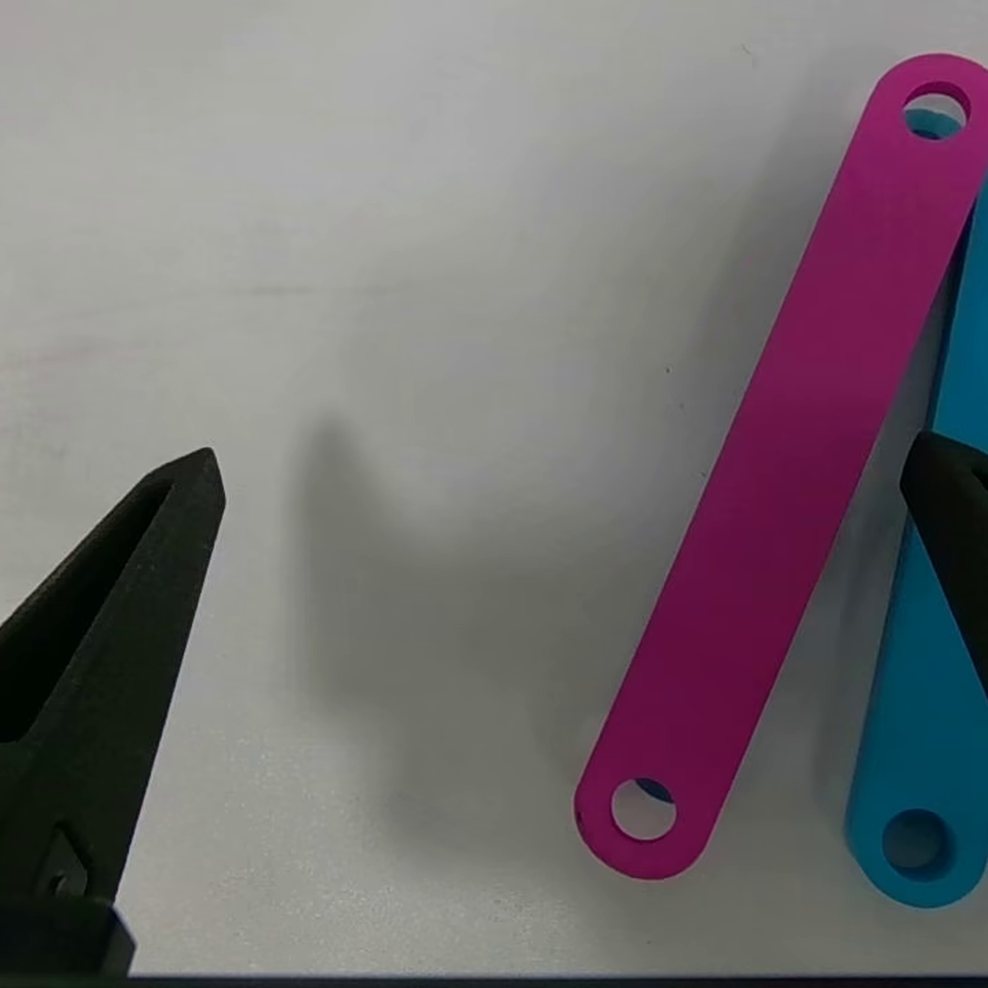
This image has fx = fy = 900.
Prompt: What's the minimum gripper opening that fits around the pink bar at 674,738?
Response: 19 mm.

Prompt: What distance is the pink bar at 674,738 from the camera at?
Response: 128 mm.

Prompt: Tell me how long the pink bar at 674,738 is, end to end.
Response: 130 mm.

